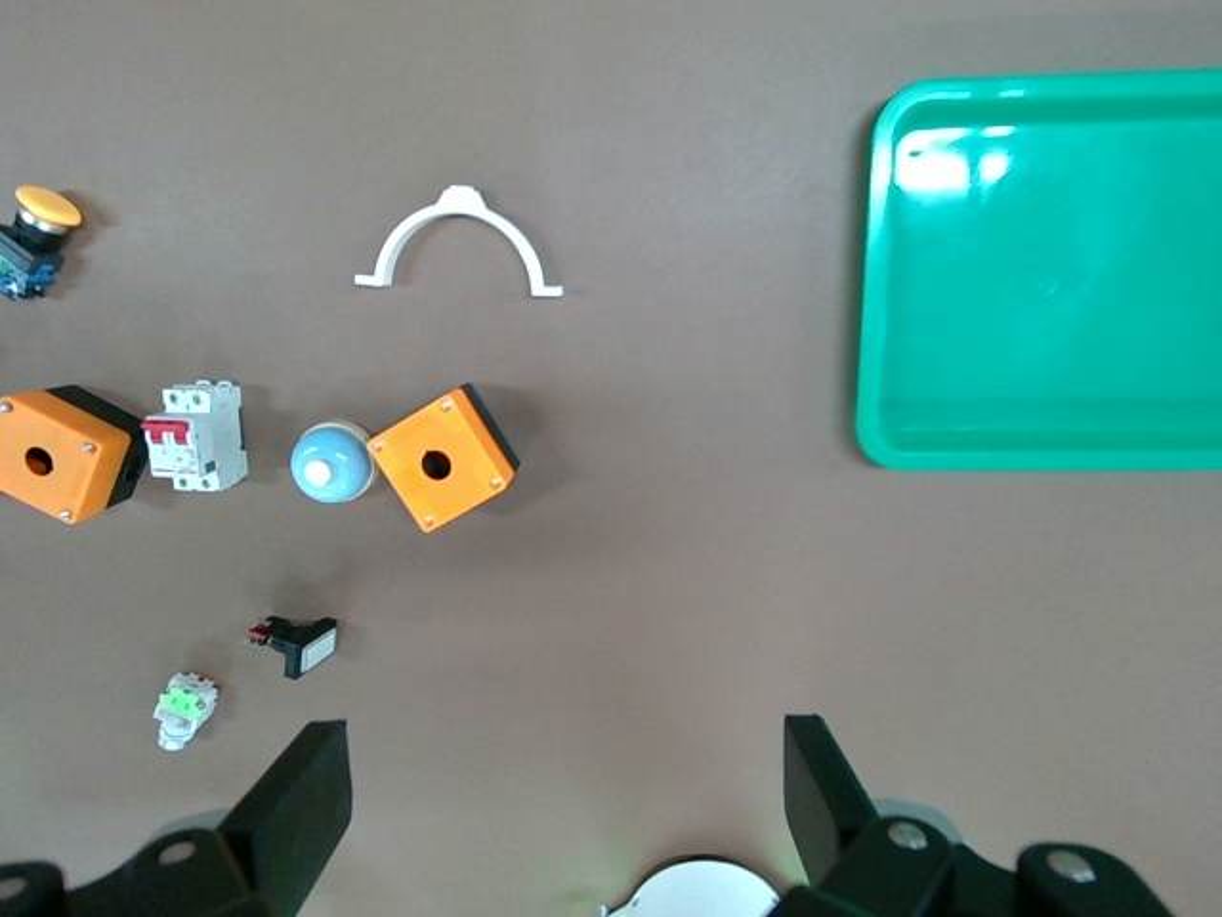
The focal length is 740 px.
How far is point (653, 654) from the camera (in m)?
0.613
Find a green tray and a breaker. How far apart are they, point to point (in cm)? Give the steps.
Green tray: at (1041, 310), depth ≈ 52.9 cm
Breaker: at (197, 449), depth ≈ 52.3 cm
Offset across the image ≈ 61.3 cm
Depth offset = 52.9 − 52.3 = 0.6 cm
Total distance = √(offset across the image² + depth offset²) = √(61.3² + 0.6²) = 61.3 cm
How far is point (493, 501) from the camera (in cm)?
58.7
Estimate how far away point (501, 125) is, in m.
0.517
